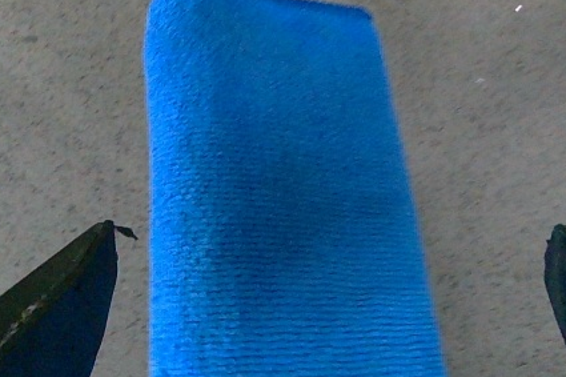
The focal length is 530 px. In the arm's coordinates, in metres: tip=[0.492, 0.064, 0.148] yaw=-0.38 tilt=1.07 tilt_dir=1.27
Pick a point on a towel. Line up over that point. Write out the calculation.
Towel: at (293, 325)
Where the gripper would land: (330, 332)
Offset right in the picture ≈ -0.012 m
Offset up in the picture ≈ 0.002 m
Picture right, in the arm's axes = (cos(yaw), sin(yaw)) = (cos(-0.38), sin(-0.38)) = (0.929, -0.371)
Picture up, in the arm's axes = (-sin(yaw), cos(yaw)) = (0.371, 0.929)
Move = offset right × picture right + offset up × picture up = -0.012 × (0.929, -0.371) + 0.002 × (0.371, 0.929) = (-0.010, 0.006) m
Goal = tip + move = (0.492, 0.064) + (-0.010, 0.006) = (0.482, 0.070) m
Distance to move = √((-0.010)² + 0.006²) = 0.012 m
Already lined up (within 0.02 m)? 0.012 < 0.02, so yes
